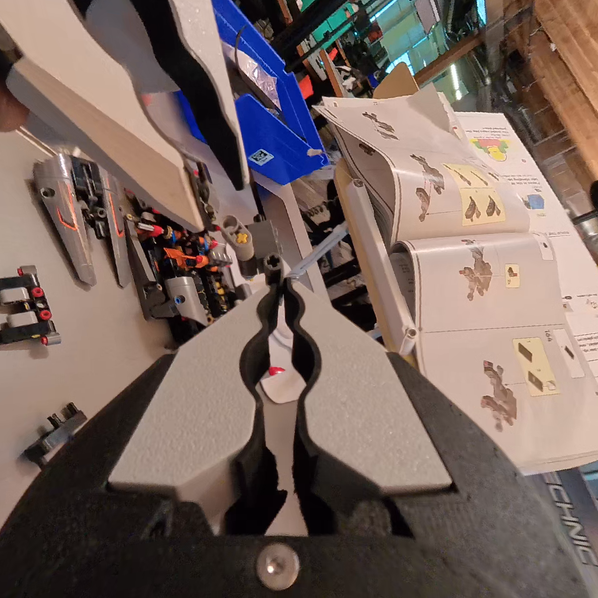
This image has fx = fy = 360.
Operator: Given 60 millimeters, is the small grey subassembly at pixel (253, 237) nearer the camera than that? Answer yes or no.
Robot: no
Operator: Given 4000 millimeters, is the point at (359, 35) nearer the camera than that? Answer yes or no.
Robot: no
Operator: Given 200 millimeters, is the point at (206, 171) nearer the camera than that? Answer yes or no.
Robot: no
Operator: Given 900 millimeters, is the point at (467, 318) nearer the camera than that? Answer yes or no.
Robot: yes
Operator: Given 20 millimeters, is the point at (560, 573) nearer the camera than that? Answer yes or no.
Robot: no
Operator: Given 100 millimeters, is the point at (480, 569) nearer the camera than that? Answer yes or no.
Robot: yes
